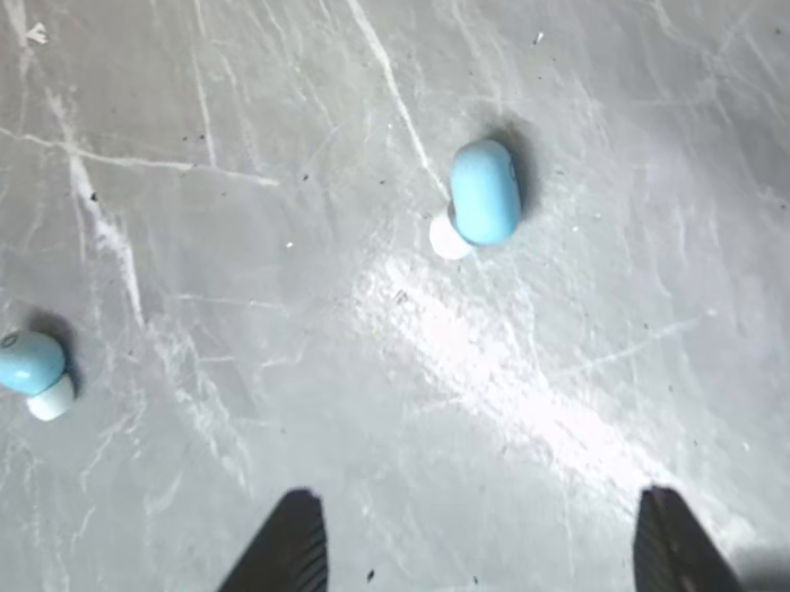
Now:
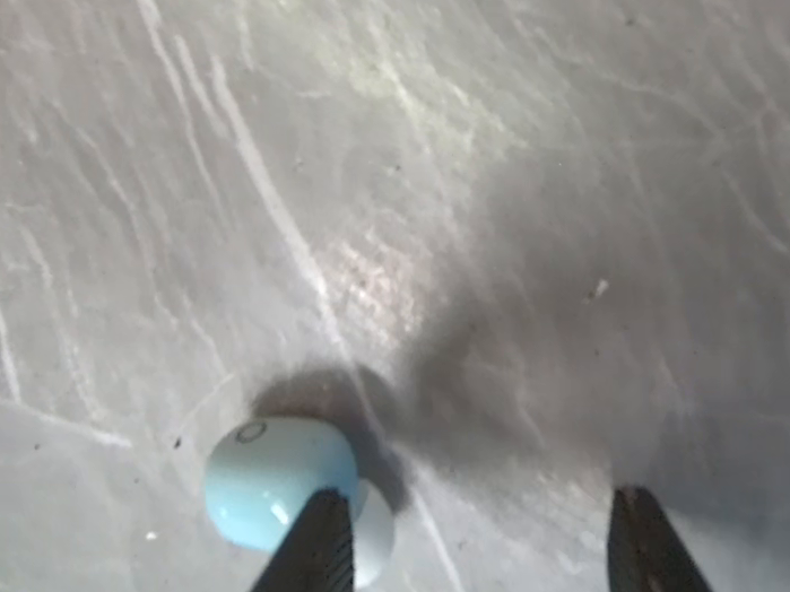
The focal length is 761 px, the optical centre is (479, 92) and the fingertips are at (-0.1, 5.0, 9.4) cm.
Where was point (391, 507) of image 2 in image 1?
[430, 201]
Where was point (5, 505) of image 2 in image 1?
[203, 239]
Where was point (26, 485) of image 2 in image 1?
[216, 222]
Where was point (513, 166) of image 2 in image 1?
out of view
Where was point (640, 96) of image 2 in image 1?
out of view
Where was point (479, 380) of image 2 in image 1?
[476, 107]
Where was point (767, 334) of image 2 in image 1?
[632, 50]
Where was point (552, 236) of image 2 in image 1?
[510, 10]
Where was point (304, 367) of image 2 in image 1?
[377, 115]
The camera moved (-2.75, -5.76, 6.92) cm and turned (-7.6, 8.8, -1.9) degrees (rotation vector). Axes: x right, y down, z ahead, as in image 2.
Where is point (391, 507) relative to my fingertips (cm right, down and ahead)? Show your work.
Same point in image 1: (430, 201)
Lens distortion: small
Corrected for the turn = (430, 201) rotated by (7.6, -8.8, 1.9) degrees = (309, 97)
Parallax in y = 97 - 507 = -410 px
Pixels from centre = 97 - 92 = 5 px
Depth = (focal length * move down - pixels from centre * move ahead) / parallax = (761 * (-5.76) - 5 * 6.92) / (-410) = (-4383.36 - 34.6) / (-410) = -4417.96 / (-410) = 10.8 cm
Right of the camera ≈ -1.3 cm
Down from the camera ≈ 5.5 cm
Offset = (right, down, depth) - fingertips = (-1.3, 5.5, 10.8) - (-0.1, 5.0, 9.4) = (-1.2, 0.5, 1.4) cm
Would closing now pinch that exact spot? maybe
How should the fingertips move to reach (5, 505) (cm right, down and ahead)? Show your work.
Same point in image 1: (203, 239)
Lens distortion: small
Corrected for the turn = (203, 239) rotated by (7.6, -8.8, 1.9) degrees = (64, 131)
Parallax in y = 131 - 505 = -374 px
Pixels from centre = 131 - 92 = 39 px
Depth = (focal length * move down - pixels from centre * move ahead) / parallax = (761 * (-5.76) - 39 * 6.92) / (-374) = (-4383.36 - 269.88) / (-374) = -4653.24 / (-374) = 12.4 cm
Right of the camera ≈ -7.7 cm
Down from the camera ≈ 6.3 cm
Offset = (right, down, depth) - fingertips = (-7.7, 6.3, 12.4) - (-0.1, 5.0, 9.4) = (-7.6, 1.3, 3.0) cm
Would closing now pinch that exact spot? no
